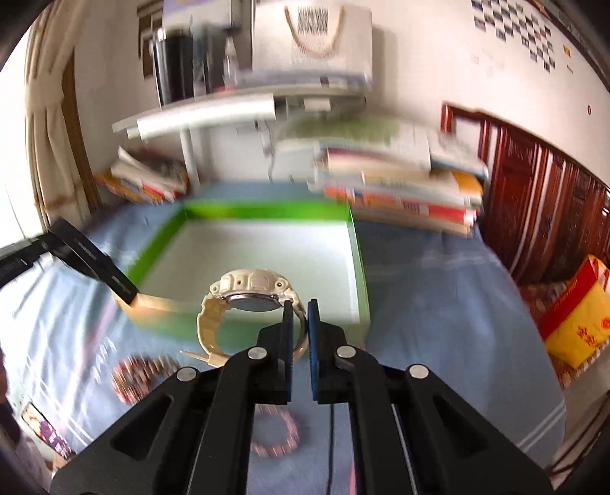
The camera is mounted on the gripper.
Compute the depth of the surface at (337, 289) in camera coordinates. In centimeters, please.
30.3 cm
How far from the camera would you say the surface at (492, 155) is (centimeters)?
49.9 cm
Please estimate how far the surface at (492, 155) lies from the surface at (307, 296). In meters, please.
0.701 m
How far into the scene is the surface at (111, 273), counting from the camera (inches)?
5.9 in
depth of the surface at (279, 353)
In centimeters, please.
8.2 cm
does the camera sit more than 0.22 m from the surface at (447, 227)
Yes
